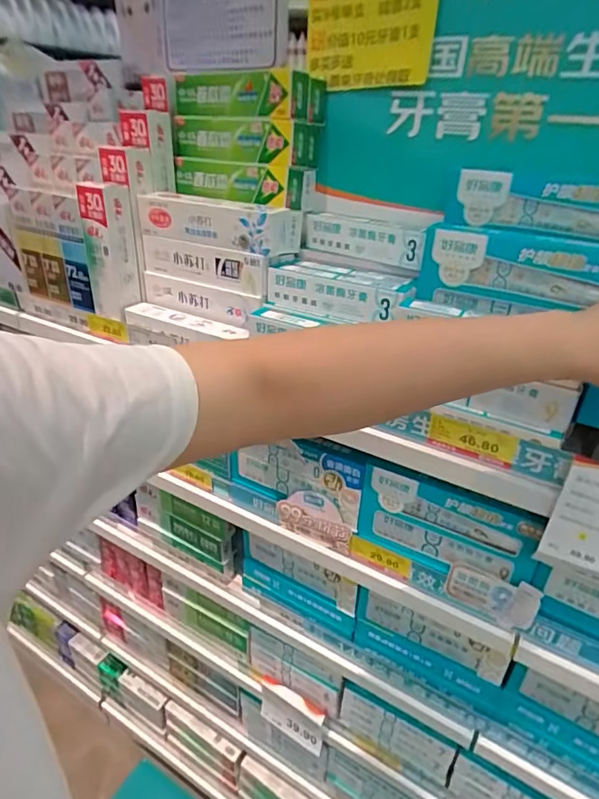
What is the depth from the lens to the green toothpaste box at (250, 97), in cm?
72.4
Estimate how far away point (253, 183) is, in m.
0.719
